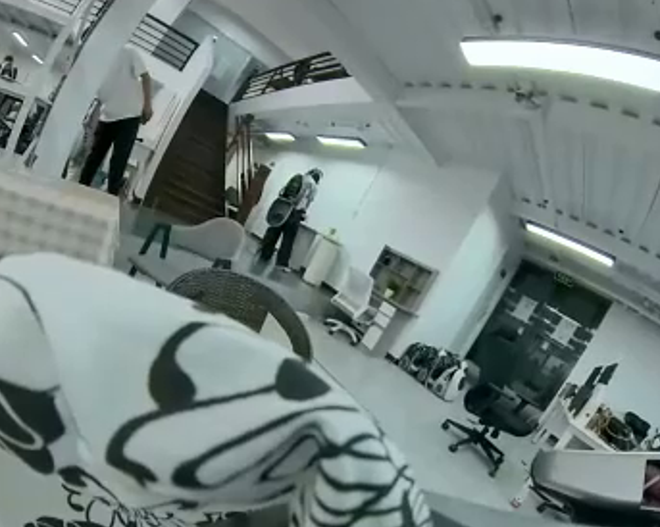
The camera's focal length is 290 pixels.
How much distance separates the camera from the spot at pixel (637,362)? That's 113.3 inches.
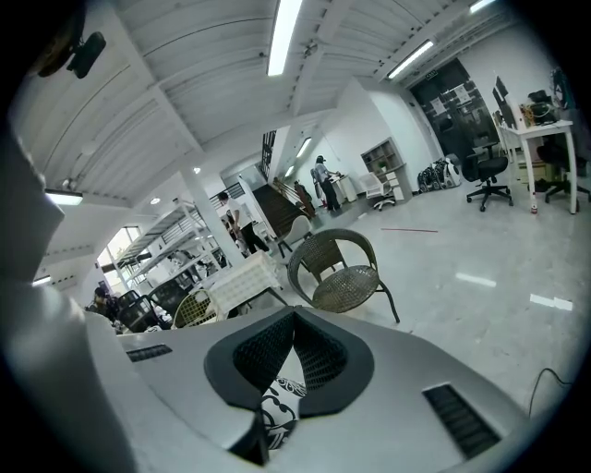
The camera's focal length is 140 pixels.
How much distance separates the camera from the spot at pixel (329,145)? That's 142.2 inches.
